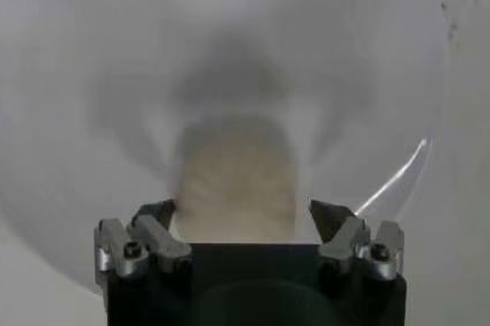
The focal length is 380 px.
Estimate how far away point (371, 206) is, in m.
0.274
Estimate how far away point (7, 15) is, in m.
0.235
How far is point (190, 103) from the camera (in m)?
0.257
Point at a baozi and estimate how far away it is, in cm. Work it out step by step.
Location: (235, 177)
Endpoints: (181, 178), (296, 178)
Size in pixels = 296 − 181 = 115 px
Physical size ≈ 8.0 cm
Distance from the camera = focal length × physical size ÷ size in pixels = 380 × 8.0 ÷ 115 = 26.4 cm
